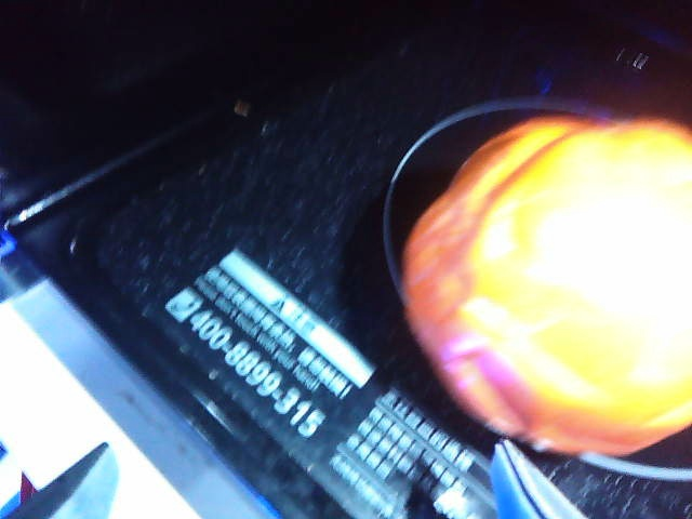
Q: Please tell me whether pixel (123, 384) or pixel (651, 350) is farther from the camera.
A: Pixel (123, 384), by depth.
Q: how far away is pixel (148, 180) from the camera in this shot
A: Roughly 7.0 in from the viewpoint.
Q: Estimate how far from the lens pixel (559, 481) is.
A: About 5.1 in from the camera.
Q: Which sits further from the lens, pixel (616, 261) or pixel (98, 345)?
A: It's pixel (98, 345).
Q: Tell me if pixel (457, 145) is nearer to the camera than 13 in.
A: yep
